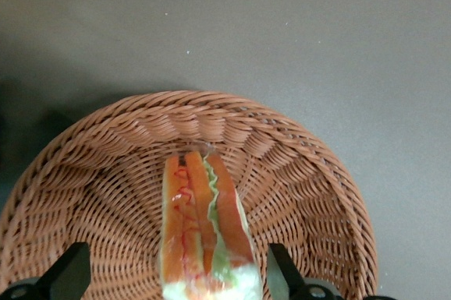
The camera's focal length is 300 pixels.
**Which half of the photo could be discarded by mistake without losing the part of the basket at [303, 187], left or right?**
Left.

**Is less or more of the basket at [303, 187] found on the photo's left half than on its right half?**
Less.

